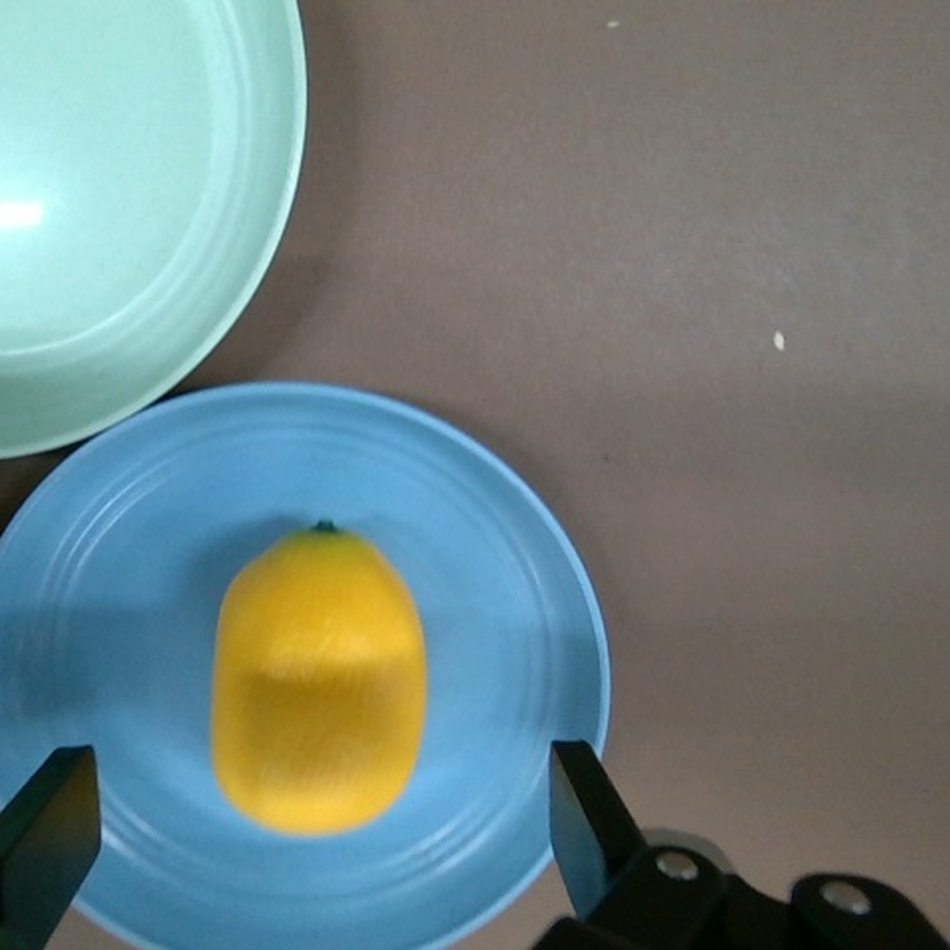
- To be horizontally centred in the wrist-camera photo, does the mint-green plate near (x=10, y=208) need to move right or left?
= right
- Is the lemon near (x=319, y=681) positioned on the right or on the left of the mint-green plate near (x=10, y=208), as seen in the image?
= right
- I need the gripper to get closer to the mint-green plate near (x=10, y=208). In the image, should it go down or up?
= up
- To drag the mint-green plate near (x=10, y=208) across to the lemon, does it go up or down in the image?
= down
